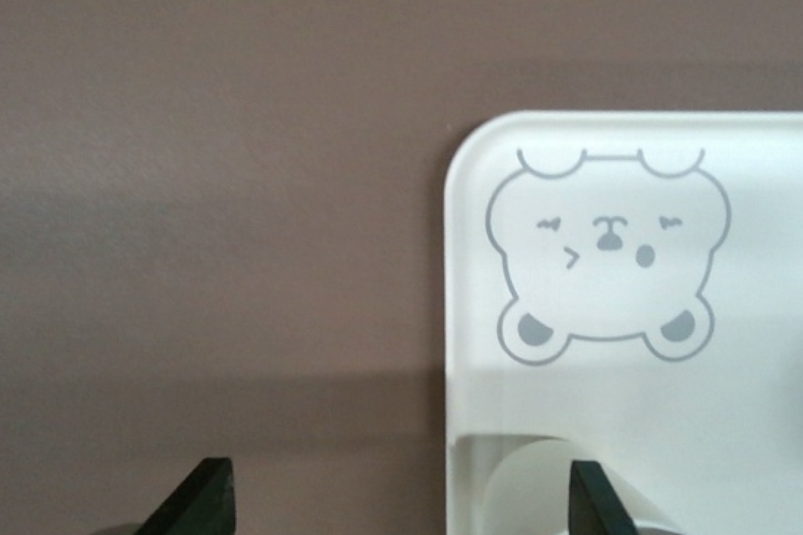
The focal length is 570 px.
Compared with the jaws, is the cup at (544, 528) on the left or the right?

right

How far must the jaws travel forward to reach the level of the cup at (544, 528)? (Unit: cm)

2.0

